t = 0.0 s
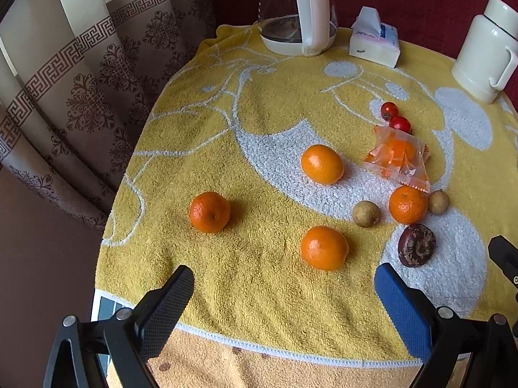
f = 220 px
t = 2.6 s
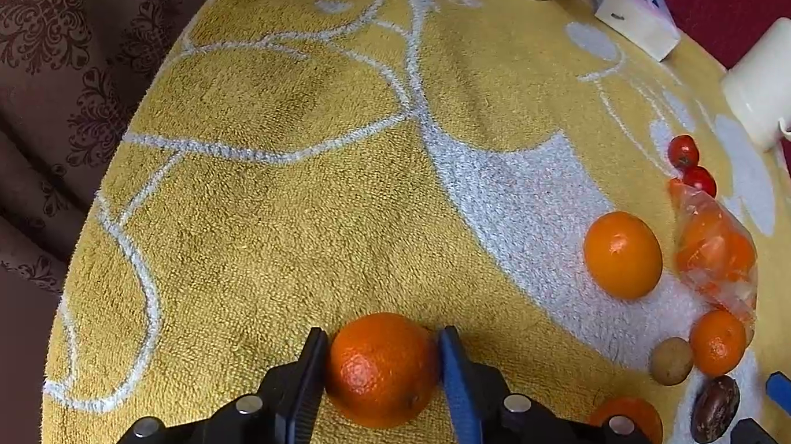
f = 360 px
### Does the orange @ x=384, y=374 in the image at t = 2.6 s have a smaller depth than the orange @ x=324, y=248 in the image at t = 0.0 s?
Yep.

